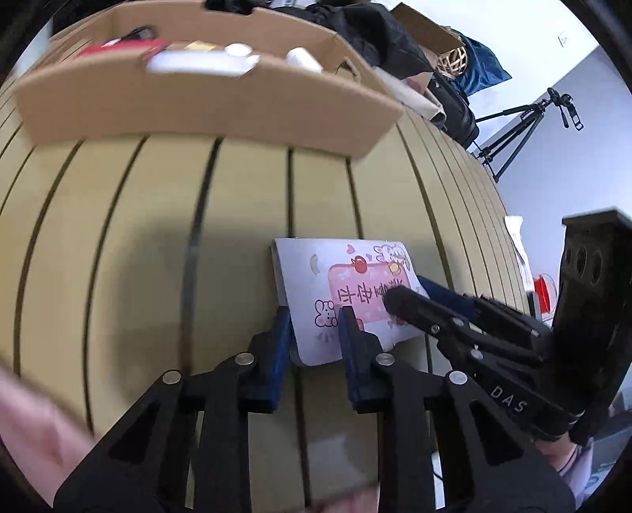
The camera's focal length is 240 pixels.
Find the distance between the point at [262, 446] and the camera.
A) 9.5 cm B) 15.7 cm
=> A)
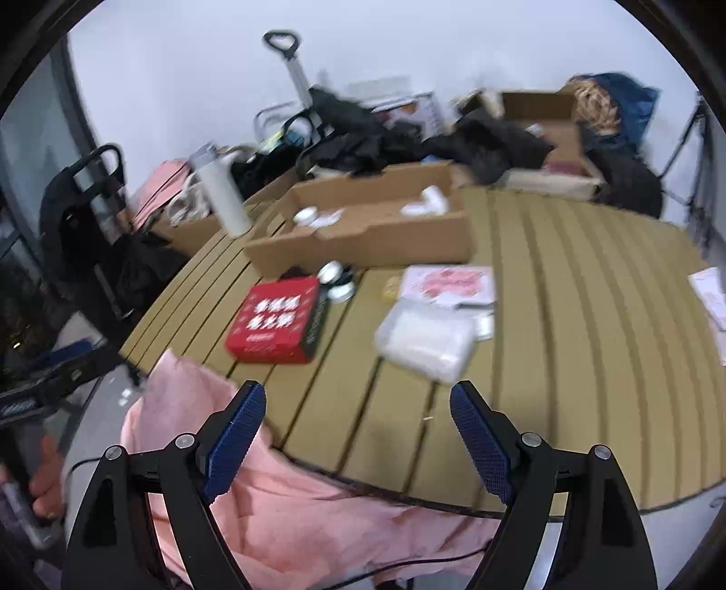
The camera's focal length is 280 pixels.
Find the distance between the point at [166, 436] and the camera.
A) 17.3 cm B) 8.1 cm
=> A)
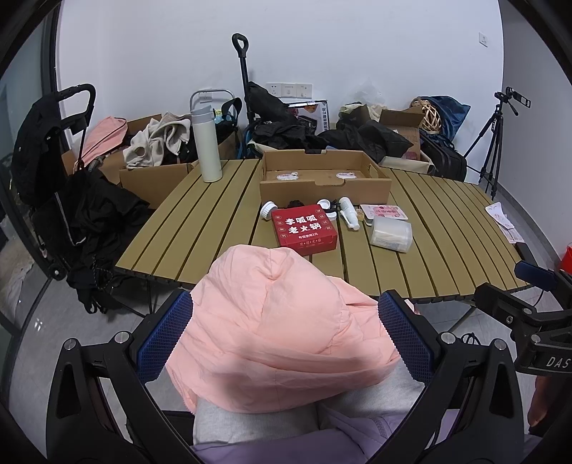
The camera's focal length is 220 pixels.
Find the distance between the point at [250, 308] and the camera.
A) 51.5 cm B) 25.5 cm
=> B)
